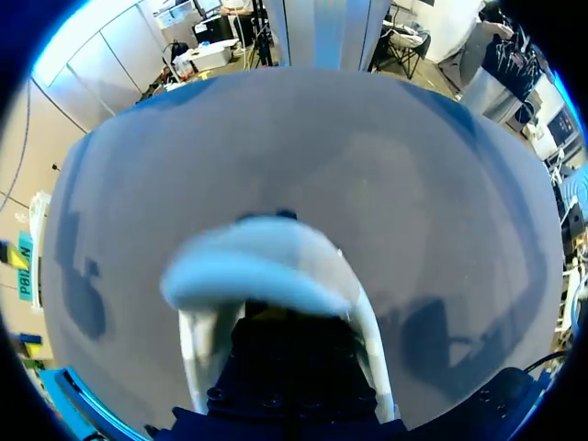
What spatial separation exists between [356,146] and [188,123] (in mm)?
211

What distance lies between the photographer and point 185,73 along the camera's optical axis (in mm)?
1348

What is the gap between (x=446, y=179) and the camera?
163 mm

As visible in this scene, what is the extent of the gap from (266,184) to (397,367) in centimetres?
20.9

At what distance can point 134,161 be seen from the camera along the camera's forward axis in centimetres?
19.9

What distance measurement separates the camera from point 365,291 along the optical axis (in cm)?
14.2

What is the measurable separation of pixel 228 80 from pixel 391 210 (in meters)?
0.287

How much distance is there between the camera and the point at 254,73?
22.3 cm

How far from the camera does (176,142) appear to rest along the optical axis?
0.646 feet

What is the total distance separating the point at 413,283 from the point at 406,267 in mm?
16

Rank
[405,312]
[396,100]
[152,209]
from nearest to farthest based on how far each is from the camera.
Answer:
[405,312]
[152,209]
[396,100]

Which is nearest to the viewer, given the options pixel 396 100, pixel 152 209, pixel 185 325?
pixel 185 325

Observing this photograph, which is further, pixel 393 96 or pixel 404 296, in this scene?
pixel 393 96

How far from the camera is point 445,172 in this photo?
0.165m

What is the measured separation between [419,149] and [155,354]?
0.368 meters

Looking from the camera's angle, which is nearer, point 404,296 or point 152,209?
point 404,296

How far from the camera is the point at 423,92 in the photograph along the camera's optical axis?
20.2 cm

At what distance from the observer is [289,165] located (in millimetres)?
175

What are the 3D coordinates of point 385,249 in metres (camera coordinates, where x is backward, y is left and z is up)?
(-0.150, -0.078, -0.021)

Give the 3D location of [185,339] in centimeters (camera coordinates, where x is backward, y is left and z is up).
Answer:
(-6.4, 4.7, -5.0)

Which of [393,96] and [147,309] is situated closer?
[147,309]

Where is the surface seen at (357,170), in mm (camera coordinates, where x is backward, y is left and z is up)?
(-170, -61, 51)

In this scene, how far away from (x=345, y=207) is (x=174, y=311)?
0.186 metres
